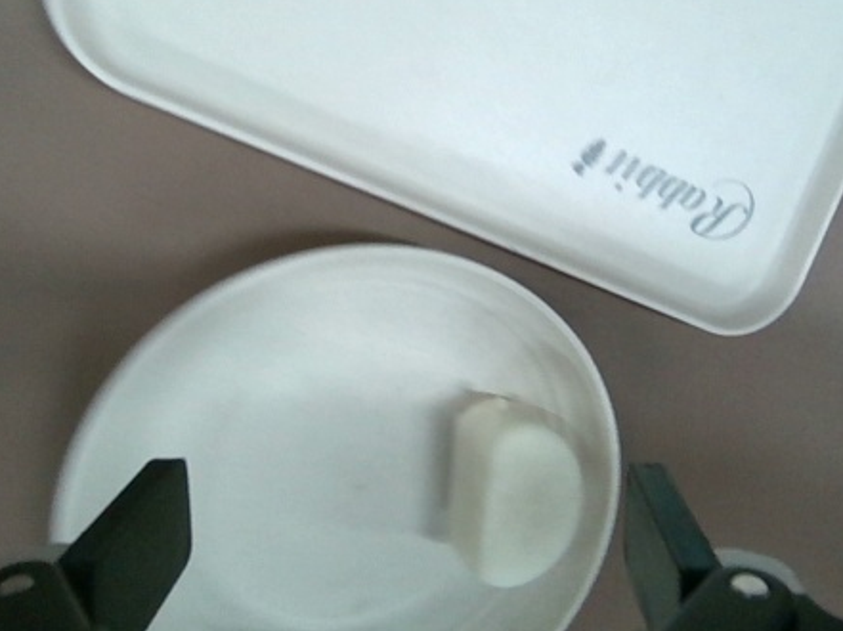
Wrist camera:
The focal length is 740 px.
what move in the camera's directions, left/right, up/down and forward/back, gets the bun @ (511, 484) to where the plate @ (274, 431) is? (in centimetres) Count right and up and forward as positive. Answer in JSON. Answer: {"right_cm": -8.4, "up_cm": 1.7, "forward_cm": 0.7}
Look at the plate @ (274, 431): is the tray @ (507, 8) to its left or its right in the photo? Answer in JSON. Answer: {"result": "right"}
Where is the bun @ (511, 484) vertically in the frame compared to the tray @ (507, 8), up or down? Answer in JSON. Answer: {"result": "down"}
From this view, does the bun @ (511, 484) appear wider than 2 cm? Answer in JSON. Answer: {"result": true}
